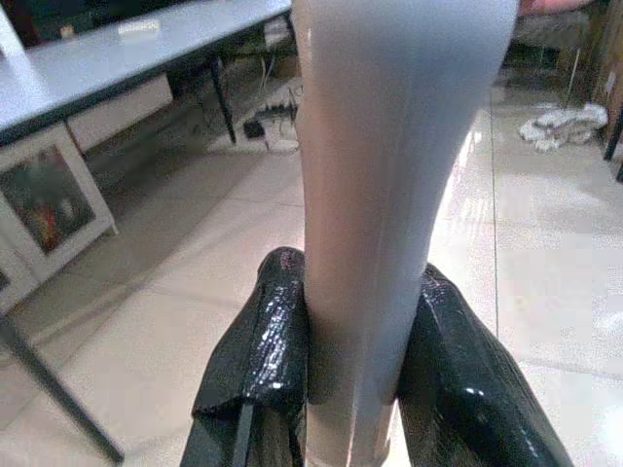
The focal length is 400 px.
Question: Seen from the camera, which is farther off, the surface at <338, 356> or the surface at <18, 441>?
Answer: surface at <18, 441>

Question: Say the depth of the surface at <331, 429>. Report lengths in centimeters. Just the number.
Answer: 8.4

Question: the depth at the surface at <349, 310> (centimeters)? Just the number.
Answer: 6.3

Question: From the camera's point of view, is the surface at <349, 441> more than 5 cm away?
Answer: Yes

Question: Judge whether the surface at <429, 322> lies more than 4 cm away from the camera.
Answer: Yes

